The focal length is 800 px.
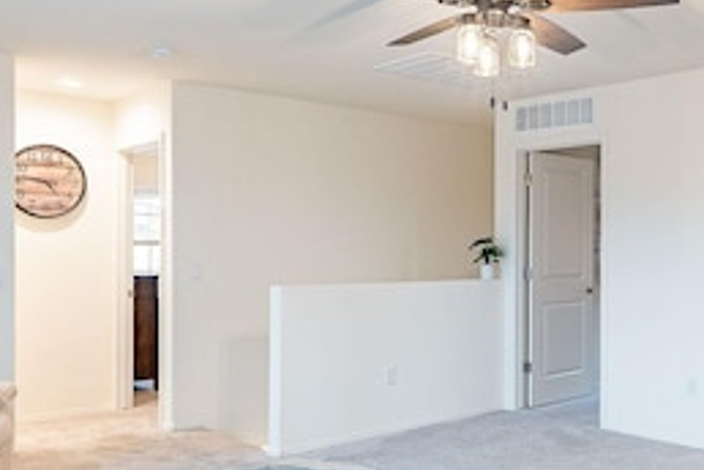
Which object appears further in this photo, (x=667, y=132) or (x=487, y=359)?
(x=487, y=359)

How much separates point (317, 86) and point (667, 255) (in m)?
2.73

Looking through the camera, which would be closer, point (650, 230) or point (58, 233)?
point (650, 230)

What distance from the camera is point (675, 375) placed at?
4.90m

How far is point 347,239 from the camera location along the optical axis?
6768 mm

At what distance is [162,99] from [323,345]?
7.11ft

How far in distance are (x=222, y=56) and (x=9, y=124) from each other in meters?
1.35

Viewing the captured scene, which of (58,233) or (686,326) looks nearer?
(686,326)

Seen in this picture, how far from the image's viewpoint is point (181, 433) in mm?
5757

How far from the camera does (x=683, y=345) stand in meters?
4.86

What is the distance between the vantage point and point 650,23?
153 inches

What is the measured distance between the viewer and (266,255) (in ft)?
20.7

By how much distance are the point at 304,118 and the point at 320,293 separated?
1.75 meters

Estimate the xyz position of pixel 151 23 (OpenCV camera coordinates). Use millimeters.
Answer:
(-984, -1083, 4397)

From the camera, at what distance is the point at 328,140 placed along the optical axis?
6647 millimetres

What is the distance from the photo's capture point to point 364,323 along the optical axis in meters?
5.52

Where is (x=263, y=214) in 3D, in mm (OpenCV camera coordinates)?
(-622, -151, 6302)

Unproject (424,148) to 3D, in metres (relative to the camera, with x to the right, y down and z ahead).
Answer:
(0.69, -0.77, 7.24)

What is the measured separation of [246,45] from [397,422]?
2693mm

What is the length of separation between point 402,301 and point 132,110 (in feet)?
8.45

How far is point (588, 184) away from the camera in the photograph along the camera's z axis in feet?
22.1
